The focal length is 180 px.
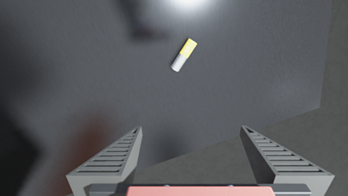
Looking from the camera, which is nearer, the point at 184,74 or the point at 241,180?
the point at 184,74

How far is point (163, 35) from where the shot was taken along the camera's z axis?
348mm

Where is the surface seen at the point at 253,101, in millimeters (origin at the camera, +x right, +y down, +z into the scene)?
(194, 7, 451)

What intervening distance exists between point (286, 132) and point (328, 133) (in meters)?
0.47

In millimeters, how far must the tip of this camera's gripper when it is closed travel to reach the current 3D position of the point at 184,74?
245

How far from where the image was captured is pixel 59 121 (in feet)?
1.29

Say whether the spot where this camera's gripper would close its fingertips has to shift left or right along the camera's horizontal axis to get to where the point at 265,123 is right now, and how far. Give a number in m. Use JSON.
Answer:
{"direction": "right", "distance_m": 0.229}

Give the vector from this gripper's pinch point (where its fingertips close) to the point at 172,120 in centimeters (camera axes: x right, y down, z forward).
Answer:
(-1.9, 2.6, 28.0)

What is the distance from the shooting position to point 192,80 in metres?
0.40

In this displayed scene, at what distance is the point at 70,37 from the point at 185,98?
0.25 m

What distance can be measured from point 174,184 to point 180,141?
14.76 inches

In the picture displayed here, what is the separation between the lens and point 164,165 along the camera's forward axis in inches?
62.17

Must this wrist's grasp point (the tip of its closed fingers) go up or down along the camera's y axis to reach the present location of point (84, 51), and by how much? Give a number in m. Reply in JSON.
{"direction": "up", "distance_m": 0.114}

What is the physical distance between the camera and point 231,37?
371 mm

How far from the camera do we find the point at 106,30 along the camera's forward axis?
0.33 metres

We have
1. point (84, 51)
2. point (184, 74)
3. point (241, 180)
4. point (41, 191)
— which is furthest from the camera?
point (241, 180)

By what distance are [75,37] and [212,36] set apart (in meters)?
0.25

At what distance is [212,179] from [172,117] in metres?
1.56

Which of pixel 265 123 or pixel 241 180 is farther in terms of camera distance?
pixel 241 180

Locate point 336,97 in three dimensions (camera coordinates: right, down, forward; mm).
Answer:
(1372, -2, 1550)

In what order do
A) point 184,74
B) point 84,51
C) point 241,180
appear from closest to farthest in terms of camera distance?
point 84,51 < point 184,74 < point 241,180

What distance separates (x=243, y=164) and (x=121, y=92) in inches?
66.00

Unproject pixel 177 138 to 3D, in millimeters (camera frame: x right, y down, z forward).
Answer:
(9, 103, 466)

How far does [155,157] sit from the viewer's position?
48.3 centimetres

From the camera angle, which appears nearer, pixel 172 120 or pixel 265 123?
pixel 172 120

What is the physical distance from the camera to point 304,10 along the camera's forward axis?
1.213 feet

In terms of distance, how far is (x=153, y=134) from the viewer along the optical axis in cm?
44.9
